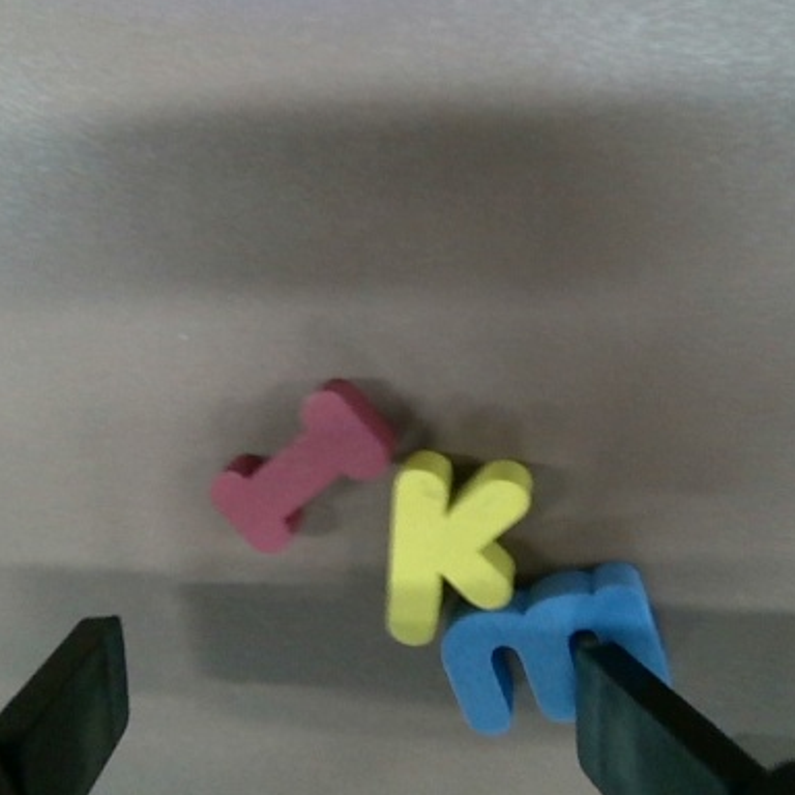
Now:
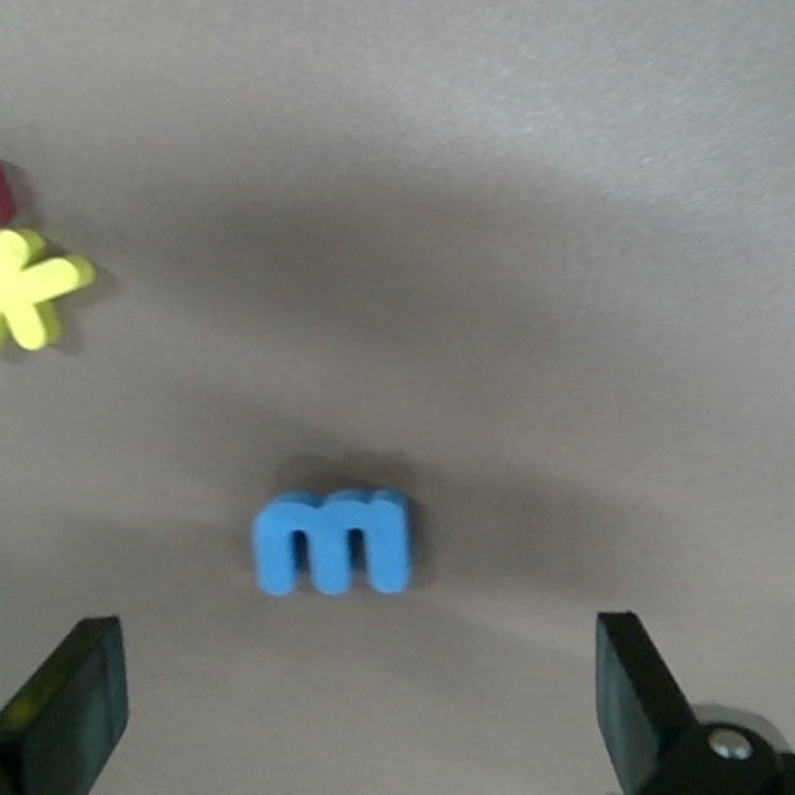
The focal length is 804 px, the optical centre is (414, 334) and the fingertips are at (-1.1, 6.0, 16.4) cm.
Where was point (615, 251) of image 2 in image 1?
out of view
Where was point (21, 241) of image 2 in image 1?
[431, 477]
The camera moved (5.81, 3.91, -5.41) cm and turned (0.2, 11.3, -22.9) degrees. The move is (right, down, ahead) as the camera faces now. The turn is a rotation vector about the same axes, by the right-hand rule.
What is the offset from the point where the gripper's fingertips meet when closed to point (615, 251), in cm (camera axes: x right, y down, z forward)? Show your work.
Same point in image 1: out of view, so can't triangulate
Estimated depth ~ 17.8 cm
Right of the camera = (x - centre x) * depth / focal length = (615 - 414) * 17.8 / 804 = 4.5 cm
Down from the camera = (y - centre y) * depth / focal length = (251 - 334) * 17.8 / 804 = -1.8 cm
From the fingertips = (right, down, depth) - fingertips = (4.5, -1.8, 17.8) - (-1.1, 6.0, 16.4) = (5.6, -7.8, 1.4) cm
Would closing now pinch that exact spot? no
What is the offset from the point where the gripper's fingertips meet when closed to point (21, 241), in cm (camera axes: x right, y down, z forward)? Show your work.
Same point in image 1: (431, 477)
Lens distortion: small
With the camera's turn undone = (431, 477) rotated by (-0.2, -11.3, 22.9) degrees = (216, 446)
Disparity in y = 446 - 241 = 205 px
Pixels from centre = 446 - 334 = 112 px
Depth = (focal length * move down - pixels from centre * move ahead) / disparity = (804 * 3.91 - 112 * (-5.41)) / 205 = (3143.64 - (-605.92)) / 205 = 3749.56 / 205 = 18.3 cm
Right of the camera = (x - centre x) * depth / focal length = (21 - 414) * 18.3 / 804 = -8.9 cm
Down from the camera = (y - centre y) * depth / focal length = (241 - 334) * 18.3 / 804 = -2.1 cm
From the fingertips = (right, down, depth) - fingertips = (-8.9, -2.1, 18.3) - (-1.1, 6.0, 16.4) = (-7.8, -8.1, 1.9) cm
Would closing now pinch that exact spot? no
